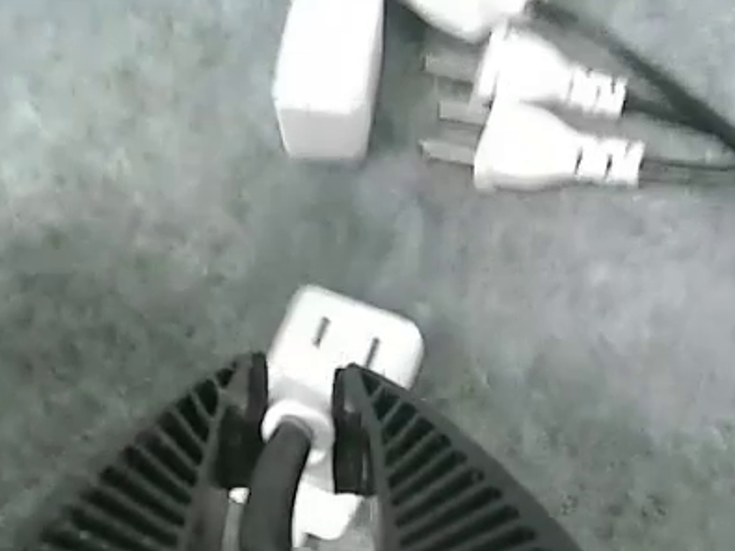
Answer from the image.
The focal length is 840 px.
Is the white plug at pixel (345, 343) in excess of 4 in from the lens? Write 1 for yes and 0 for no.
1
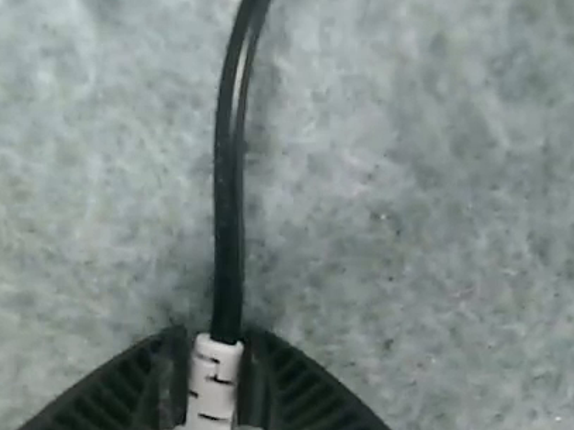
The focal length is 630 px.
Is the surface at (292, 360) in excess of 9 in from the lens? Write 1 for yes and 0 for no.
0
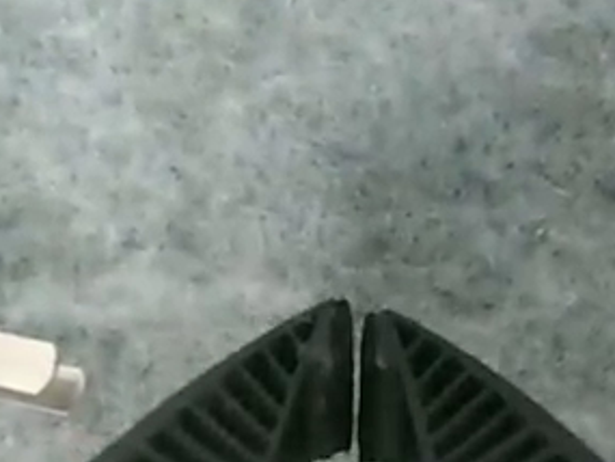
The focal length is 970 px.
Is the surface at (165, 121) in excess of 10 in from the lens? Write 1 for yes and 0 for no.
0
